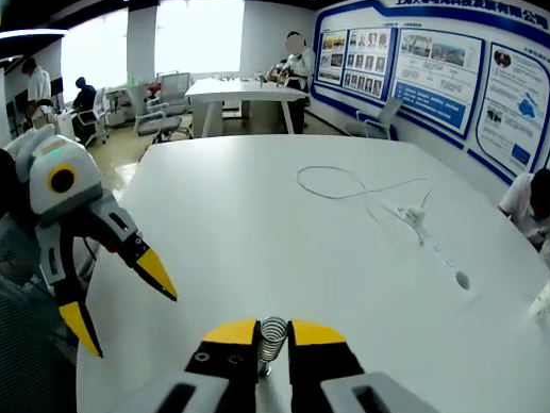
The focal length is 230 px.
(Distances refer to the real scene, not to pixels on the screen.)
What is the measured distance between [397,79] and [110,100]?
4.840m

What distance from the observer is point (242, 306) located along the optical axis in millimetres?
247

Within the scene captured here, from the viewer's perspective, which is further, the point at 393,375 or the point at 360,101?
the point at 360,101

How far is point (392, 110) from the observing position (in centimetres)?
213.3

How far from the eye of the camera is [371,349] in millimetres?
203

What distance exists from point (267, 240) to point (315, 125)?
4003mm

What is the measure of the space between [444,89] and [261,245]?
243.0 centimetres

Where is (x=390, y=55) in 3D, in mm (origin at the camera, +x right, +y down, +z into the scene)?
(1461, -1928, 2080)

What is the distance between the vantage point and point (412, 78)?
188.8cm

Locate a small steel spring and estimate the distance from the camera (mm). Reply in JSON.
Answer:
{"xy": [271, 341], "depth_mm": 108}

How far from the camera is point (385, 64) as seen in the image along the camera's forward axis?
2215mm

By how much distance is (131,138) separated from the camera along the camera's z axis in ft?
9.667

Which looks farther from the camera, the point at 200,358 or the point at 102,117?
the point at 102,117

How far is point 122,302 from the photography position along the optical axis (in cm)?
22.1

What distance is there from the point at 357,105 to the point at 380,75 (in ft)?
2.239

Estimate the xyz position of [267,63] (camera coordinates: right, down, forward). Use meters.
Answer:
(-0.150, -2.912, 3.879)

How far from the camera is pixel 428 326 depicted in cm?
22.1

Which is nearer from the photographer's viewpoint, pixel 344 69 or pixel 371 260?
pixel 371 260
